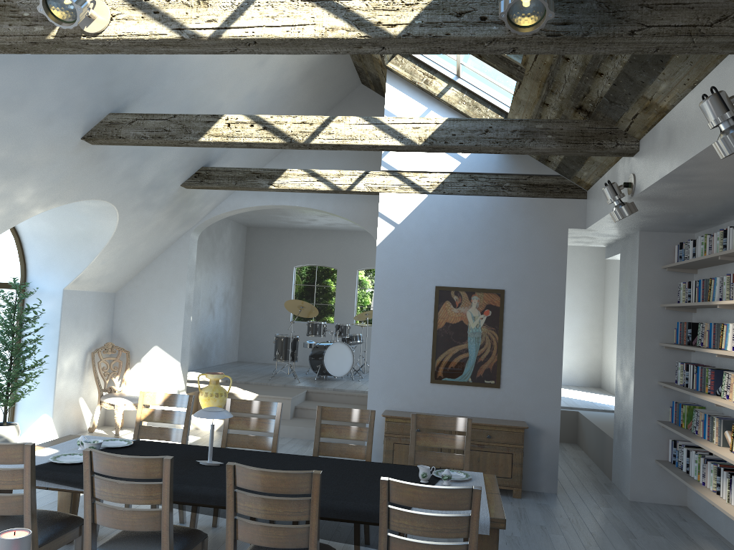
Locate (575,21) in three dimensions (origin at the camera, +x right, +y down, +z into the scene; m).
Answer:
(0.97, -1.18, 2.95)

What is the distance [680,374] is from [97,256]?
6.49 meters

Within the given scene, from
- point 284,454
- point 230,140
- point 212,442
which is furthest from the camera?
point 230,140

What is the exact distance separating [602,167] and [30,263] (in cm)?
653

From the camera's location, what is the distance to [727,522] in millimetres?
5452

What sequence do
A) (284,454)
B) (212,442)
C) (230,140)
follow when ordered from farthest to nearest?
(230,140) > (284,454) > (212,442)

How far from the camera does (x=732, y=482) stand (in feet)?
16.2

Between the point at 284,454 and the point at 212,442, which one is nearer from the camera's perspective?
the point at 212,442

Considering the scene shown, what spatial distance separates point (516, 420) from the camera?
669cm

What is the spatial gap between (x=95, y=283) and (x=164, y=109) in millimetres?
3129

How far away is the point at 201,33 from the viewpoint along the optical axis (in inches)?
127

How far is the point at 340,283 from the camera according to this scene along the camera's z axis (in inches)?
535

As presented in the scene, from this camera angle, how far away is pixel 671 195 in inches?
187

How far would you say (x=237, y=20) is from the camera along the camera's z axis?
3190 millimetres

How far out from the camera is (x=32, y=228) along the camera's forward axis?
742 centimetres

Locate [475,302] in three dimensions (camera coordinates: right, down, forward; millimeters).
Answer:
(1165, 296, 6821)

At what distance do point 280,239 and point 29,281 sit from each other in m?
6.59

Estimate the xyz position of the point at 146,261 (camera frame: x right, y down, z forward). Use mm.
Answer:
(-2973, -189, 8575)

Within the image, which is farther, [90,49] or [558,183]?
[558,183]

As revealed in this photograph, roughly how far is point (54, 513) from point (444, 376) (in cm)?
412

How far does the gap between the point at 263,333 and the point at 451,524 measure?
36.7ft

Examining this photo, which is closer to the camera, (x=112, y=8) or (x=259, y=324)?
(x=112, y=8)

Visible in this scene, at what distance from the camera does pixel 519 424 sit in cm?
645
